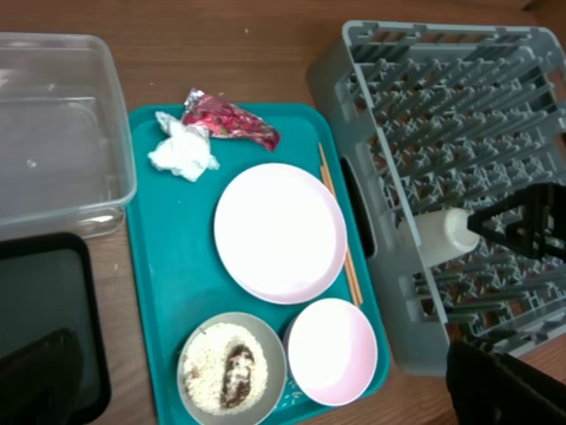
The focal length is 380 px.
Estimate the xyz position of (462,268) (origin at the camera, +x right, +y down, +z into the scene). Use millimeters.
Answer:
(278, 87, 605)

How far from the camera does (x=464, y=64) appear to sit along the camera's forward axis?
0.720 meters

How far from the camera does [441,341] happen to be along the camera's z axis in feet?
1.539

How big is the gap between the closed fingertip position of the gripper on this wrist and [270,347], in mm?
364

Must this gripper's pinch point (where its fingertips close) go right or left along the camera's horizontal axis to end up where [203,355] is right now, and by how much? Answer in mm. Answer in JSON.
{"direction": "left", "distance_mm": 85}

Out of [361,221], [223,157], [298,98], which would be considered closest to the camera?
[223,157]

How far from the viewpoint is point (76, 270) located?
1.344ft

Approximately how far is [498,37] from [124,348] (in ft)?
2.566

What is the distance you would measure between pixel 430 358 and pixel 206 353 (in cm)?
27.9

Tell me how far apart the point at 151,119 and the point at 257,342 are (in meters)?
0.308

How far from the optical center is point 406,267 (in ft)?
1.643

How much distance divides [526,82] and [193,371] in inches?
32.03

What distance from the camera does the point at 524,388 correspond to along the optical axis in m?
0.070

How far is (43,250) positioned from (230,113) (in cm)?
27.6

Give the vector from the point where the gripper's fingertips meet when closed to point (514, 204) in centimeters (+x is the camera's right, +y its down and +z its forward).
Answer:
(21.3, -4.1, 25.7)

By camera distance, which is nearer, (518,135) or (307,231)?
(307,231)

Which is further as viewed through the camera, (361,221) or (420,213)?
(420,213)

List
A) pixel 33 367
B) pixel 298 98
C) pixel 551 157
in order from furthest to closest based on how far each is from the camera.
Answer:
pixel 551 157 → pixel 298 98 → pixel 33 367

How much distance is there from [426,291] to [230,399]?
266mm

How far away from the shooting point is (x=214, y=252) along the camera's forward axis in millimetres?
476

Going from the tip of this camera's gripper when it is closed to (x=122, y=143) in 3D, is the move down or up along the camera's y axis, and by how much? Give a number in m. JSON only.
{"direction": "up", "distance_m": 0.101}

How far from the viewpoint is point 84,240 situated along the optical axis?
16.61 inches

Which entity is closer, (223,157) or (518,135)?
(223,157)

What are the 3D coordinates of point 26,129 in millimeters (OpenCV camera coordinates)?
(-298, -96, 428)

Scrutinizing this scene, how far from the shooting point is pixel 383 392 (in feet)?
1.701

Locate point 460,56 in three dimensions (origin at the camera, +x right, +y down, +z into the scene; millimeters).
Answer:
(322, -284, 707)

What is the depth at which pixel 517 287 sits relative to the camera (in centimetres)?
61.5
